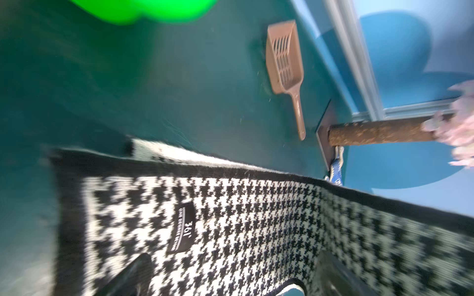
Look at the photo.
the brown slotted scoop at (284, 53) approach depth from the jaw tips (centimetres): 26.9
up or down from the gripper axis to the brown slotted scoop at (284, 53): up
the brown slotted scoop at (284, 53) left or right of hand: right
